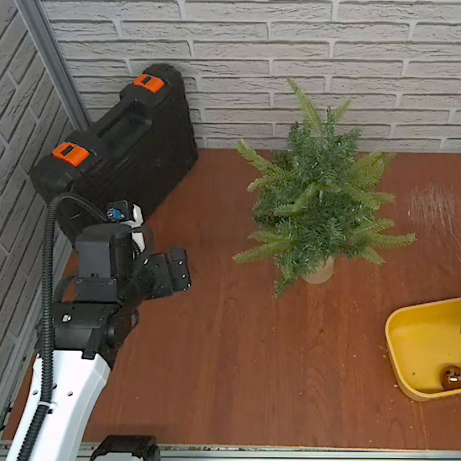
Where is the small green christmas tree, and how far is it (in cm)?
(312, 205), 82.8 cm
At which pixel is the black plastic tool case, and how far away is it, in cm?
(135, 150), 93.5 cm
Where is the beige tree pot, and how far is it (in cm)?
(325, 271), 97.0 cm
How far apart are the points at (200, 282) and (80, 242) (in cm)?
46.5
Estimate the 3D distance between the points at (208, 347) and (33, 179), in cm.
43.4
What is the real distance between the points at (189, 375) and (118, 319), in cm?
39.6
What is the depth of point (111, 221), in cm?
64.7
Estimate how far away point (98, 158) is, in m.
0.86
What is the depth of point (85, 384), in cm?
47.3
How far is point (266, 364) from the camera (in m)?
0.89
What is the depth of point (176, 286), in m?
0.69
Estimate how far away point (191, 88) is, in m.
1.12
